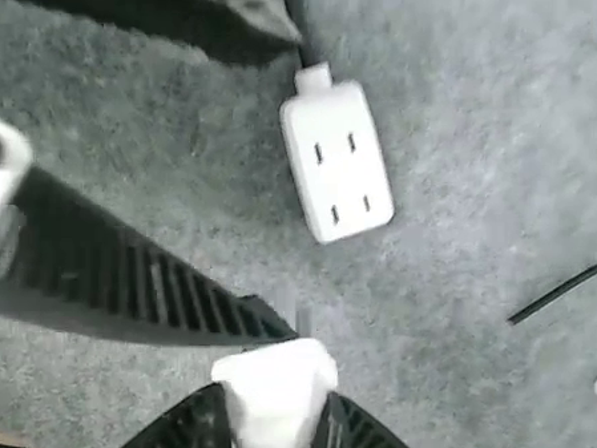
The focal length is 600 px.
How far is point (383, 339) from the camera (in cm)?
25.1
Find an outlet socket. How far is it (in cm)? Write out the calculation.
Position in the image: (334, 157)
Edge pixels: (311, 66), (356, 233)
Size in the image = √((356 - 311)² + (233 - 66)²) = 173 px
True size ≈ 5.8 cm
Distance = focal length · true size / size in the image = 600 · 5.8 / 173 = 20.1 cm
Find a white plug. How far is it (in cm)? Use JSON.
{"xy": [271, 374], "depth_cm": 11.4}
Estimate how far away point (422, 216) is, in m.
0.234
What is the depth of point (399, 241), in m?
0.237
